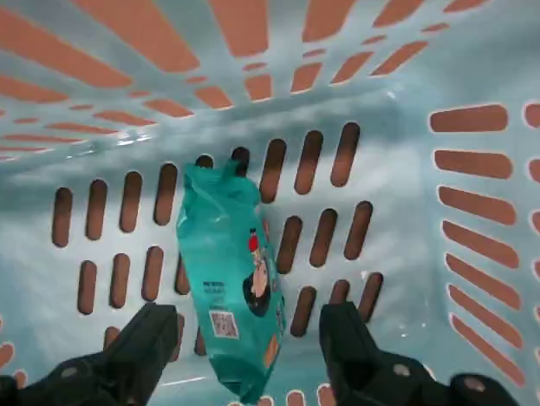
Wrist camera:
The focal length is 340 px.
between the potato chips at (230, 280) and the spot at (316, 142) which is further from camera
The spot at (316, 142) is further.
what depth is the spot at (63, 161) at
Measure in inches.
About 7.7 in.
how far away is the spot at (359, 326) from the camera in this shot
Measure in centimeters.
Maybe 11.5 cm.
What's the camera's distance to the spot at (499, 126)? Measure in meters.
Close to 0.126 m.
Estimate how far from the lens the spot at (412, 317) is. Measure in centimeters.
Close to 21.8 cm.
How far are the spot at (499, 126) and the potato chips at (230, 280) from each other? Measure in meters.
roughly 0.130 m
